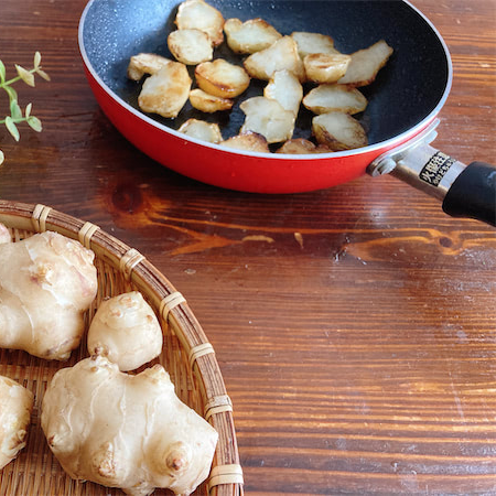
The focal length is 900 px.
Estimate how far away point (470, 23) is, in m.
0.608
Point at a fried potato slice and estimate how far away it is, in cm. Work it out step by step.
Location: (335, 99)
Endpoints: (303, 98), (366, 100)
Apparent size = sqrt((366 - 303)^2 + (100 - 98)^2) = 63 px
Physical size ≈ 3.6 cm
Distance from the camera = focal length * physical size / apparent size = 900 * 3.6 / 63 = 51.4 cm
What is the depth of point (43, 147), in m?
0.506
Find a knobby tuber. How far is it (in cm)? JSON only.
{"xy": [35, 294], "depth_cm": 39.0}
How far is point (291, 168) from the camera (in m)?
0.442
